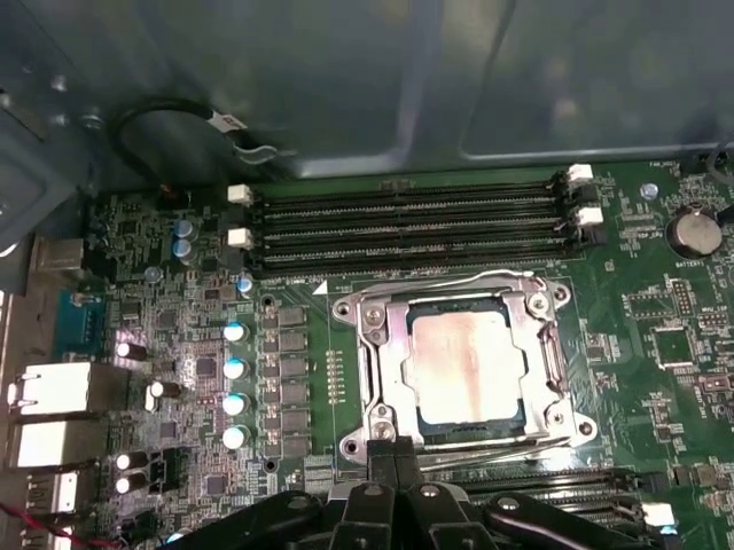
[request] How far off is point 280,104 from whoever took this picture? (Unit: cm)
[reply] Its depth is about 16.8 centimetres.
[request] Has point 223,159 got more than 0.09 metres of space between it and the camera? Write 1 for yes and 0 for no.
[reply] 1
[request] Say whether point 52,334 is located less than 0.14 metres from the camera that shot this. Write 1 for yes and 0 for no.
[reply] 0
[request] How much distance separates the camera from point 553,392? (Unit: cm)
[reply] 18.2 centimetres.
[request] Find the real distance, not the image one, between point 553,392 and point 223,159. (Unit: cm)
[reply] approx 16.8 centimetres
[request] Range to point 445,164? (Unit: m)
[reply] 0.210 metres from the camera.
